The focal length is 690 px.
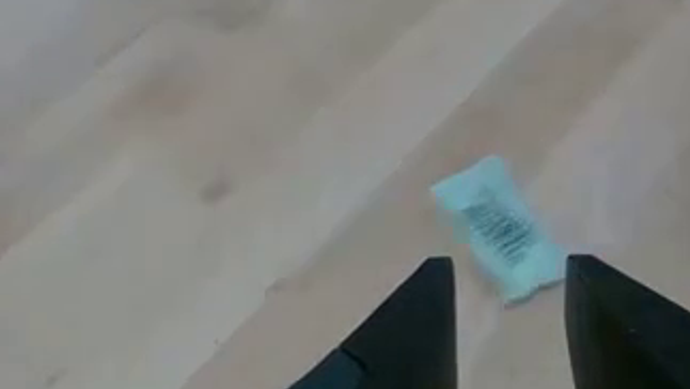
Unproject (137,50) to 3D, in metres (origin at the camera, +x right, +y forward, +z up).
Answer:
(-0.097, 0.343, 0.069)

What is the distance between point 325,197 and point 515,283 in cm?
8.7

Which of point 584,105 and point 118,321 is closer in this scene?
point 118,321

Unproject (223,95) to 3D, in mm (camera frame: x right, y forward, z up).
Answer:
(-55, 327, 46)

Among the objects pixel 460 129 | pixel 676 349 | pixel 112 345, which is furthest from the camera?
pixel 460 129

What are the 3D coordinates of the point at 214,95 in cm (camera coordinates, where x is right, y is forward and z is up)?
(-5.9, 32.8, 4.6)

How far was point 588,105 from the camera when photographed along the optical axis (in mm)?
312

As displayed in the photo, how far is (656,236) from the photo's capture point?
27.9cm

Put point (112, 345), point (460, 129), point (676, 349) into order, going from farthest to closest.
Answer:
point (460, 129), point (112, 345), point (676, 349)

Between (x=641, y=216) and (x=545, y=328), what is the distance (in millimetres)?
67

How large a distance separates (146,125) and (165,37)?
51 mm

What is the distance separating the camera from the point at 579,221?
0.934 ft

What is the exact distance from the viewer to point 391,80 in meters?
0.326

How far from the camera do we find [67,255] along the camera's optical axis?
294mm

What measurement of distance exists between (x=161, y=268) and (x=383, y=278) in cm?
8.8

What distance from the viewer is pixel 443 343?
7.9cm

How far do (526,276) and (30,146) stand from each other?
22.1cm

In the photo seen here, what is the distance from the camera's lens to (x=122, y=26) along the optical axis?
351 millimetres

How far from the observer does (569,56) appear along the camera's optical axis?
32.6cm

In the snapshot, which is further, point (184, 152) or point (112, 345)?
point (184, 152)

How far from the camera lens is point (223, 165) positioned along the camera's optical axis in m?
0.310

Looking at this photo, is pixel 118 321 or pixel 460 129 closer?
pixel 118 321

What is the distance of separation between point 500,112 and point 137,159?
0.162 m
